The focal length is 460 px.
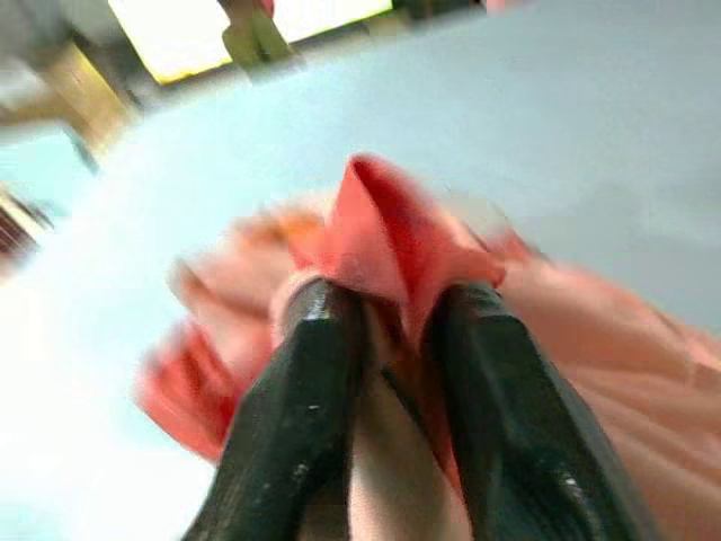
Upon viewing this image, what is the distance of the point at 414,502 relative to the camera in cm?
7.9

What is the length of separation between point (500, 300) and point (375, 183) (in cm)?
3.1

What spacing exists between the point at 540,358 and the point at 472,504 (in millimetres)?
23

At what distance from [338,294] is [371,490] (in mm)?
35

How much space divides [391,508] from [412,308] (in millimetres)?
35

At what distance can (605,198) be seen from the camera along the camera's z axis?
0.856 ft

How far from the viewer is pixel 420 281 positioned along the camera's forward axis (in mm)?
81

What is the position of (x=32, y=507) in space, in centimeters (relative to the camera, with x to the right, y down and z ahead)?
(-15.7, 11.5, 21.9)

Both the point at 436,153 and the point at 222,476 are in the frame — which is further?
the point at 436,153

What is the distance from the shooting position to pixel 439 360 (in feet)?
0.27

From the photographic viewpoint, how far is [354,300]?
8.0cm

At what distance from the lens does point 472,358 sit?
0.07 metres

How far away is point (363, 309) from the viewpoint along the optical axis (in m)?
0.08

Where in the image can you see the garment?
(394, 237)

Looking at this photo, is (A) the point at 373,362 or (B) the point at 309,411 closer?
(B) the point at 309,411

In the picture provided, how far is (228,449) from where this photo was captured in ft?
0.20

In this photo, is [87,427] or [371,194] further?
[87,427]

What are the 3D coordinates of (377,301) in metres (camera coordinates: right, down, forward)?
(0.003, 0.006, 0.082)
